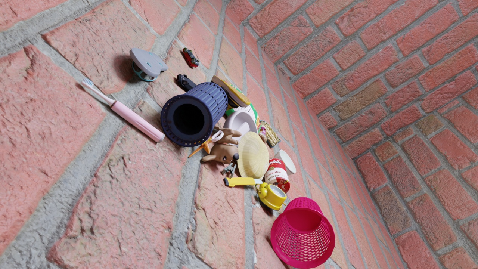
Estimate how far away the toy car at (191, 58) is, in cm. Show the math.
Edge pixels: (183, 48), (197, 67)
Actual span across the view ≈ 9.1 cm
Apparent span = √((197 - 183)² + (67 - 48)²) = 24 px
Focal length ≈ 340 px
Depth = focal length × actual span / apparent span = 340 × 9.1 / 24 = 128.9 cm
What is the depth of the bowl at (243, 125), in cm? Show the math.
Edge pixels: (223, 127), (254, 114)
Actual span across the view ≈ 11.3 cm
Apparent span = √((254 - 223)² + (127 - 114)²) = 34 px
Depth = focal length × actual span / apparent span = 340 × 11.3 / 34 = 113.0 cm
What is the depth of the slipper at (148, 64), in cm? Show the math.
Edge pixels: (132, 48), (157, 77)
Actual span across the view ≈ 11.1 cm
Apparent span = √((157 - 132)² + (77 - 48)²) = 38 px
Depth = focal length × actual span / apparent span = 340 × 11.1 / 38 = 99.3 cm
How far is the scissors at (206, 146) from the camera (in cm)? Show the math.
Edge pixels: (190, 157), (220, 130)
Actual span across the view ≈ 11.3 cm
Apparent span = √((220 - 190)² + (157 - 130)²) = 40 px
Depth = focal length × actual span / apparent span = 340 × 11.3 / 40 = 96.1 cm
